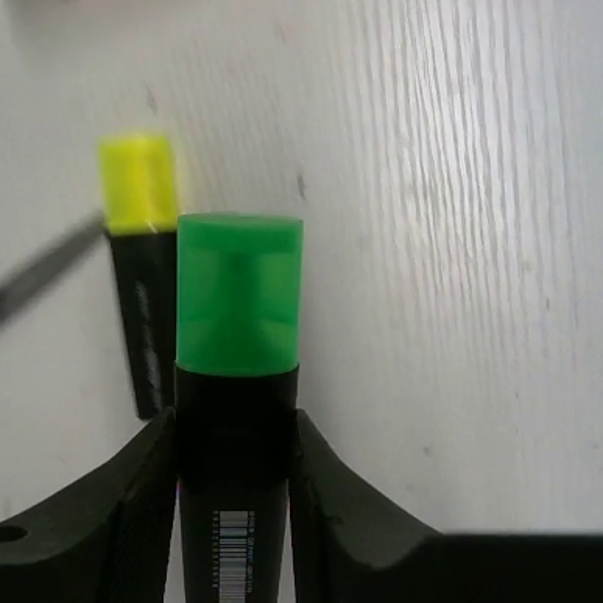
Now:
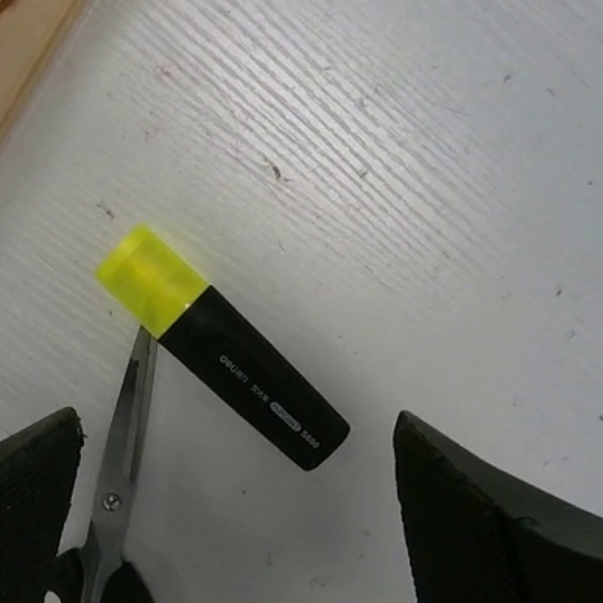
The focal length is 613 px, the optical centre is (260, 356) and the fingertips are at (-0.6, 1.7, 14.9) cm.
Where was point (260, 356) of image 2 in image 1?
[170, 308]
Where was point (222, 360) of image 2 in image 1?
[137, 285]
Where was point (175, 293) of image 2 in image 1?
[149, 211]
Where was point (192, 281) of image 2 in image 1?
[168, 213]
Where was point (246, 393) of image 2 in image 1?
[138, 325]
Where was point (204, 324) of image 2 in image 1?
[150, 250]
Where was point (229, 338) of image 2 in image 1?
[156, 273]
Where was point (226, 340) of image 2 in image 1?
[153, 272]
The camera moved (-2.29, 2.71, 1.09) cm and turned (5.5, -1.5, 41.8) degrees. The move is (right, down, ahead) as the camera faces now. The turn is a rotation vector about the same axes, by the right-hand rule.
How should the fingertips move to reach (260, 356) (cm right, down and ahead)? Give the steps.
Match in image 1: (170, 308)
Lens distortion: small
With the camera's turn undone = (170, 308) rotated by (-5.5, 1.5, -41.8) degrees = (196, 428)
Shift in y = 428 − 356 = 72 px
Pixels from centre = 428 − 356 = 72 px
Depth = (focal length × move down − pixels from centre × move ahead) / shift = (613 × 2.71 − 72 × 1.09) / 72 = (1661.23 − 78.48) / 72 = 1582.75 / 72 = 22.0 cm
Right of the camera = (x − centre x) × depth / focal length = (260 − 260) × 22.0 / 613 = 0.0 cm
Down from the camera = (y − centre y) × depth / focal length = (356 − 356) × 22.0 / 613 = 0.0 cm
Offset = (right, down, depth) − fingertips = (0.0, 0.0, 22.0) − (-0.6, 1.7, 14.9) = (0.6, -1.7, 7.1) cm
Between the fingers? no
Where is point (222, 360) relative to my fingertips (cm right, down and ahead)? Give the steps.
Match in image 1: (137, 285)
Lens distortion: small
With the camera's turn undone = (137, 285) rotated by (-5.5, 1.5, -41.8) degrees = (157, 433)
Shift in y = 433 − 360 = 73 px
Pixels from centre = 433 − 356 = 77 px
Depth = (focal length × move down − pixels from centre × move ahead) / shift = (613 × 2.71 − 77 × 1.09) / 73 = (1661.23 − 83.93) / 73 = 1577.3 / 73 = 21.6 cm
Right of the camera = (x − centre x) × depth / focal length = (222 − 260) × 21.6 / 613 = -1.3 cm
Down from the camera = (y − centre y) × depth / focal length = (360 − 356) × 21.6 / 613 = 0.1 cm
Offset = (right, down, depth) − fingertips = (-1.3, 0.1, 21.6) − (-0.6, 1.7, 14.9) = (-0.7, -1.6, 6.7) cm
Between the fingers? no
